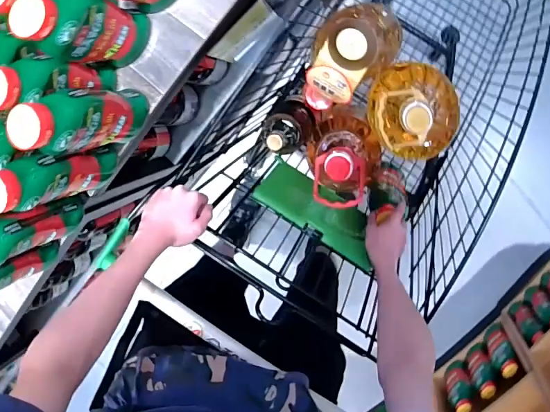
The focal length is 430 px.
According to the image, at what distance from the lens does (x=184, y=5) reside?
57.3cm

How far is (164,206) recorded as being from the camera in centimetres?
59.6

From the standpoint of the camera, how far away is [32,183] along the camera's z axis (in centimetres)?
45.8

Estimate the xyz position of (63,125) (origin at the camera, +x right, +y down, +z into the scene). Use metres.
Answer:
(-0.233, -0.092, 0.429)

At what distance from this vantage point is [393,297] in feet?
1.92

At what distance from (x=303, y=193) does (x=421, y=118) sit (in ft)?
0.92

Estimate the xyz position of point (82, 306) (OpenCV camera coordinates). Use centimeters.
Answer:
(-20.7, 11.3, 42.5)

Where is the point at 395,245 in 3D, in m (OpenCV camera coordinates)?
(0.216, 0.068, 0.736)

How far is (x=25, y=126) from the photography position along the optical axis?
398 millimetres

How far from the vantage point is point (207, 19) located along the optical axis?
57.1 centimetres

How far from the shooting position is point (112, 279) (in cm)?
48.6

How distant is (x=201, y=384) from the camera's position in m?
0.52

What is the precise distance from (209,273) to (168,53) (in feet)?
1.73

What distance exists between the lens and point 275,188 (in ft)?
2.61
